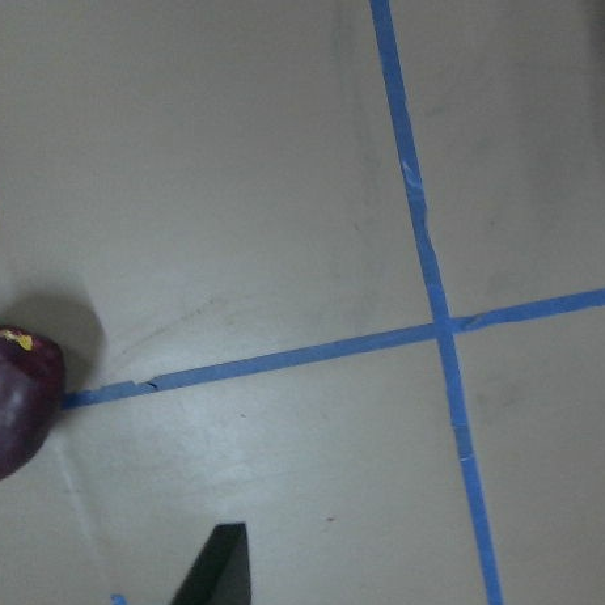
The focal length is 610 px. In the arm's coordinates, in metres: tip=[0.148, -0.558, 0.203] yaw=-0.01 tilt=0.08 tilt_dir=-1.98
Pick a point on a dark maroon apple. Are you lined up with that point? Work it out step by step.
Dark maroon apple: pixel (13, 367)
Going straight down, the gripper lands at: (416, 355)
Offset right in the picture ≈ -0.214 m
Offset up in the picture ≈ 0.008 m
Picture right, in the arm's axes = (cos(yaw), sin(yaw)) = (cos(-0.01), sin(-0.01)) = (1.000, -0.010)
Picture up, in the arm's axes = (-sin(yaw), cos(yaw)) = (0.010, 1.000)
Move = offset right × picture right + offset up × picture up = -0.214 × (1.000, -0.010) + 0.008 × (0.010, 1.000) = (-0.214, 0.010) m
Target = tip + move = (0.148, -0.558) + (-0.214, 0.010) = (-0.066, -0.548) m
Distance to move = √((-0.214)² + 0.010²) = 0.214 m
Lined up (within 0.02 m)? 0.214 ≥ 0.02, so no
